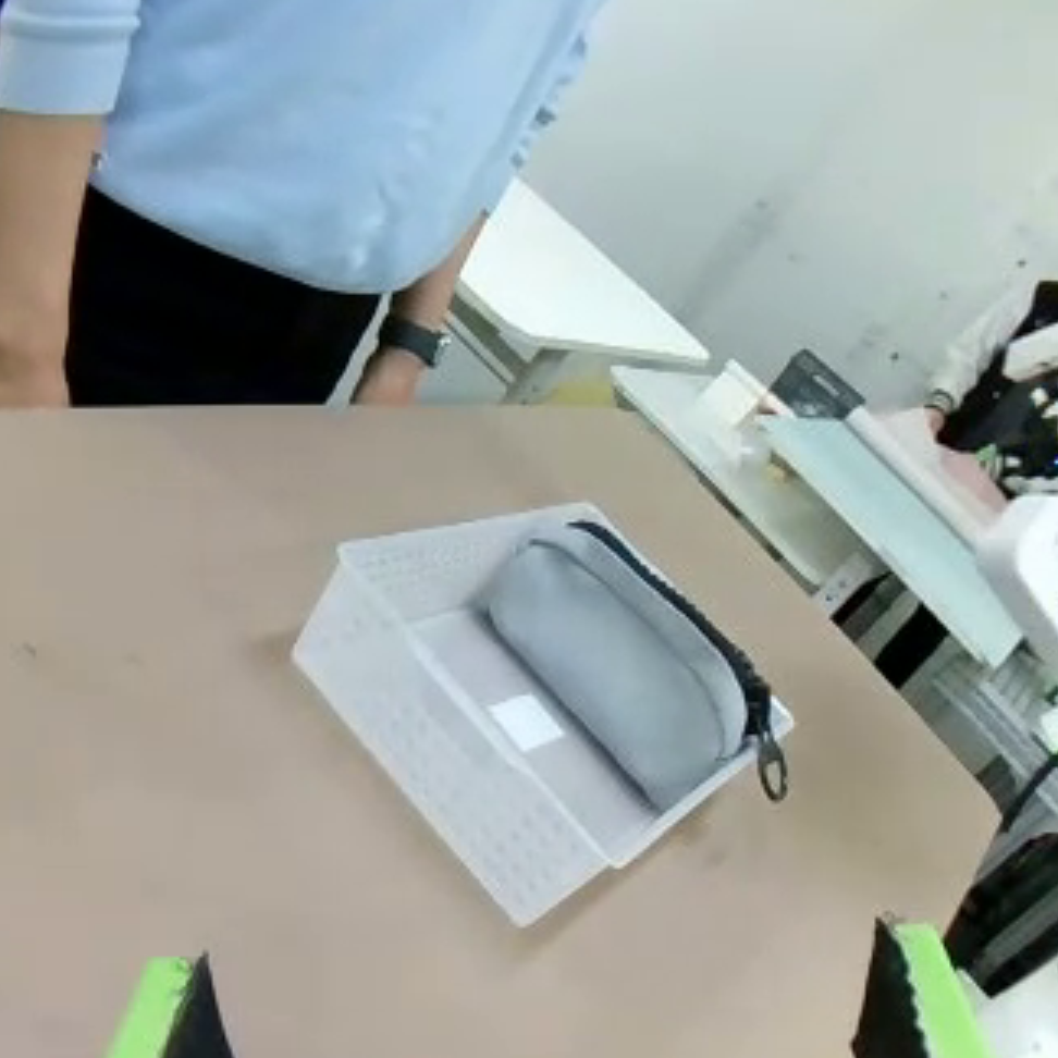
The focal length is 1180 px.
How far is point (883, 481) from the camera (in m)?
2.125
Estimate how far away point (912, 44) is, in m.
2.798
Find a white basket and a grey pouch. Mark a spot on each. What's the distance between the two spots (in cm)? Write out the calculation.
White basket: pixel (400, 648), depth ≈ 58.0 cm
Grey pouch: pixel (631, 657), depth ≈ 72.3 cm
Difference across the image ≈ 13.6 cm
Depth difference = 72.3 - 58.0 = 14.3 cm
Distance = sqrt(difference across the image^2 + depth difference^2) = sqrt(13.6^2 + 14.3^2) = 19.7 cm
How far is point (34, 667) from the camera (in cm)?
51.4
